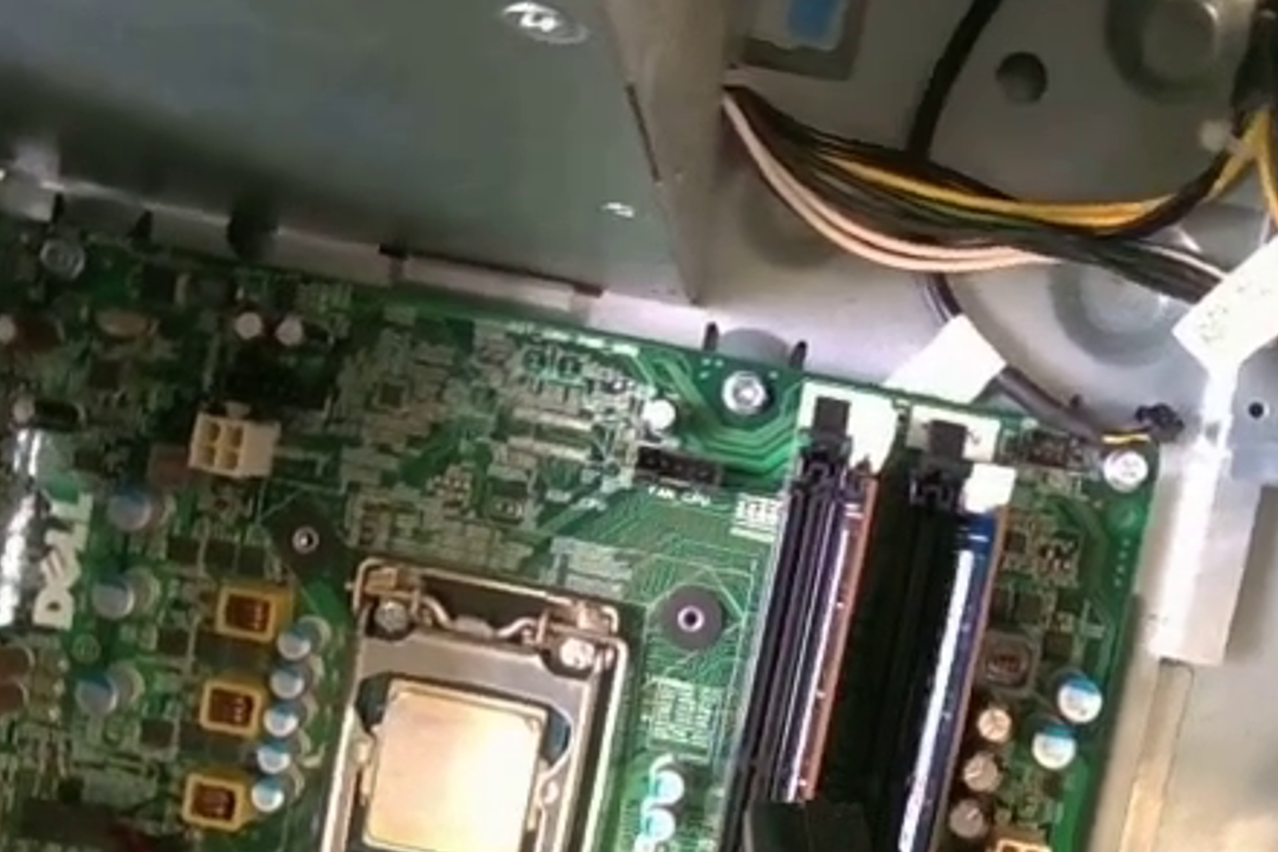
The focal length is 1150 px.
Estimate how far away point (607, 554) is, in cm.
21.7
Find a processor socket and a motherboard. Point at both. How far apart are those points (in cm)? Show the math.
Processor socket: pixel (476, 725), depth ~ 21.4 cm
Motherboard: pixel (369, 630), depth ~ 21.6 cm
Gap in the image plane ~ 2.7 cm
Depth gap = 21.6 - 21.4 = 0.2 cm
Total distance = sqrt(gap in the image plane**2 + depth gap**2) = sqrt(2.7**2 + 0.2**2) = 2.7 cm
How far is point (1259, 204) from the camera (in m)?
0.21
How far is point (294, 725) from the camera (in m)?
0.21
